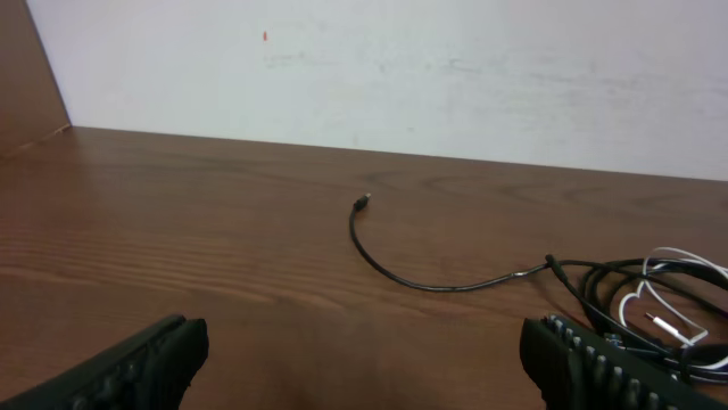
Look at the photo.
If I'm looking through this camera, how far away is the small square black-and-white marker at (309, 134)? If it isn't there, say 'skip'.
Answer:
skip
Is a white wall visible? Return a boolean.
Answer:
True
